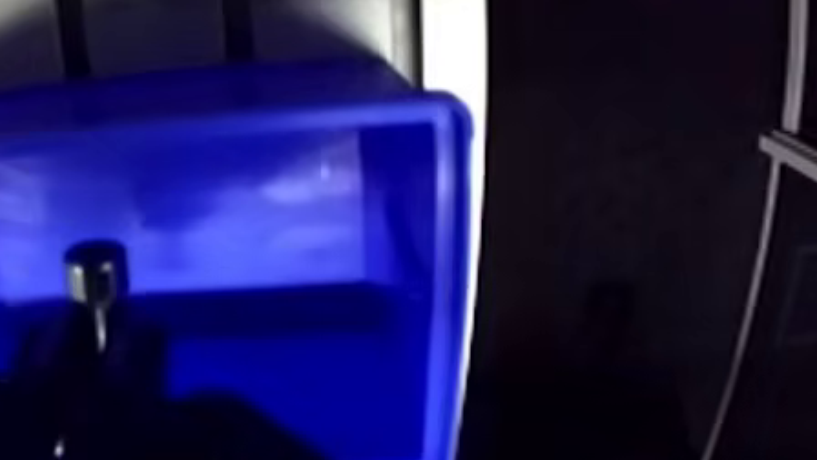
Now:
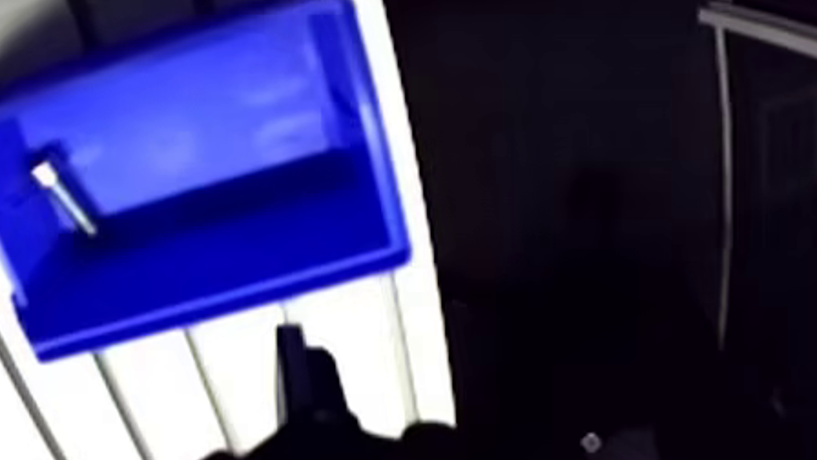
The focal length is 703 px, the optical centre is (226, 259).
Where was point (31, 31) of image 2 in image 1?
[2, 35]
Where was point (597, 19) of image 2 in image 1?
[657, 125]
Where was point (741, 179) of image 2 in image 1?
[761, 319]
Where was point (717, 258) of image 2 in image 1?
[718, 393]
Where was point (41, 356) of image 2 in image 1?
out of view
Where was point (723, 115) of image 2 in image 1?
[759, 251]
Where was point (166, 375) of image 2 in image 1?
out of view
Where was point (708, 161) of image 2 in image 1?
[733, 294]
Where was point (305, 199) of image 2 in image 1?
[318, 343]
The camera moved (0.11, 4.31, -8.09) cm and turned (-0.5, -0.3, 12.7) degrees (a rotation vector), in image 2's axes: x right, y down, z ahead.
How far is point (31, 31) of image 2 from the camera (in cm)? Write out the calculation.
In image 1: (2, 35)
Lens distortion: too large to triangulate
Depth by eye ≈ 28.3 cm
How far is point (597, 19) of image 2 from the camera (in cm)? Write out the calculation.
In image 1: (657, 125)
Lens distortion: too large to triangulate
Depth by eye ≈ 114.7 cm
